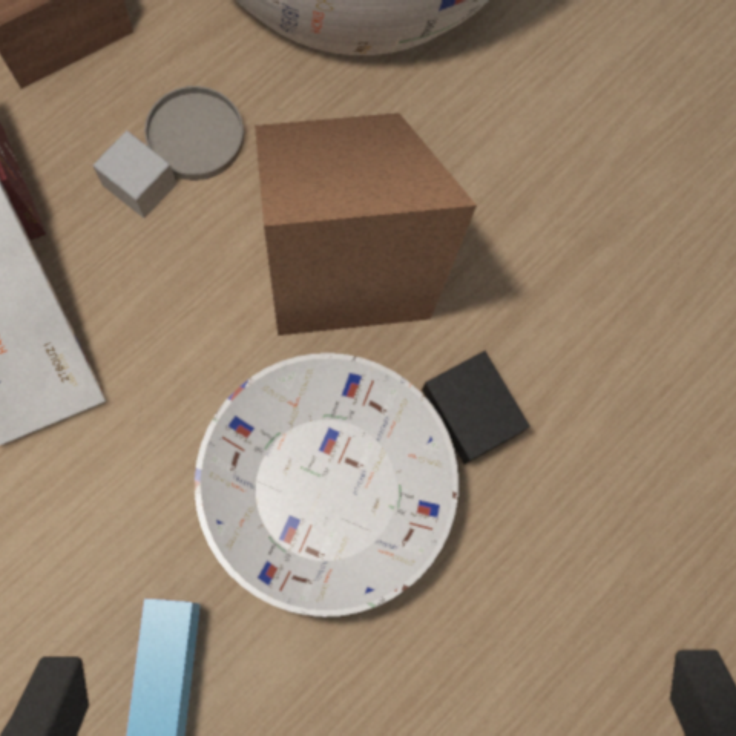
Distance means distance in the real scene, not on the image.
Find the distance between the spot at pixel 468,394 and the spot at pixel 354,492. Approx. 8.4 centimeters.
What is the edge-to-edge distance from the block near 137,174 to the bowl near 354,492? Approx. 12.7 centimeters.
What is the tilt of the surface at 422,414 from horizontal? Approx. 57°.
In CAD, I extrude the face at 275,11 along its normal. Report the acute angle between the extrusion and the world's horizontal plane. Approx. 14°.
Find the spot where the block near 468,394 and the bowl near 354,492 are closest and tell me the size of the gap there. Approx. 1.6 centimeters.
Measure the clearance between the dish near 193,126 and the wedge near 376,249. Approx. 0.7 centimeters.
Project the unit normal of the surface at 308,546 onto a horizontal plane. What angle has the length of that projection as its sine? Approx. 0°.
